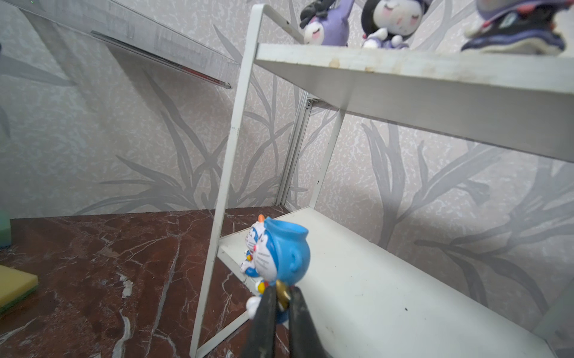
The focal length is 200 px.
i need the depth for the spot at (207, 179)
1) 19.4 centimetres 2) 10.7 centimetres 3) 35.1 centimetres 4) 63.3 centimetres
4
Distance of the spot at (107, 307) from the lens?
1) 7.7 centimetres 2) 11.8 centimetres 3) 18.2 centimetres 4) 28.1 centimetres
4
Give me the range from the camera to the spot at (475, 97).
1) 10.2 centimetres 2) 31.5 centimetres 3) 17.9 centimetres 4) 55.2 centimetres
1
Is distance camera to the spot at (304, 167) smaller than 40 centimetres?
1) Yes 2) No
2
